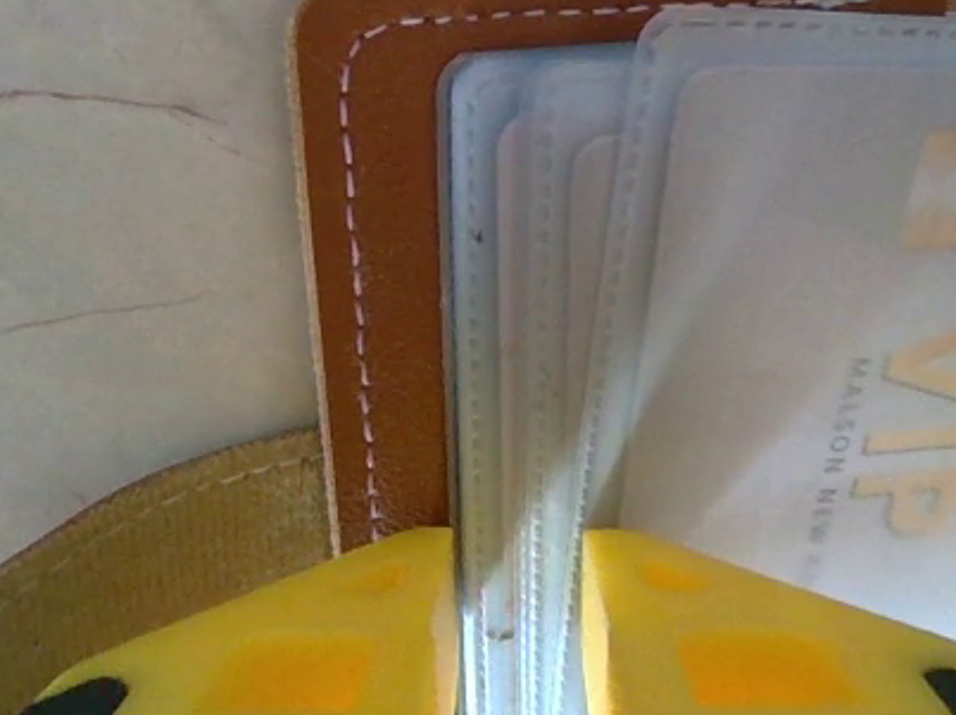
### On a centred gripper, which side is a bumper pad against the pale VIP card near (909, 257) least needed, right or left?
Left

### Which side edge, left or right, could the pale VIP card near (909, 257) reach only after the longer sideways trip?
Left

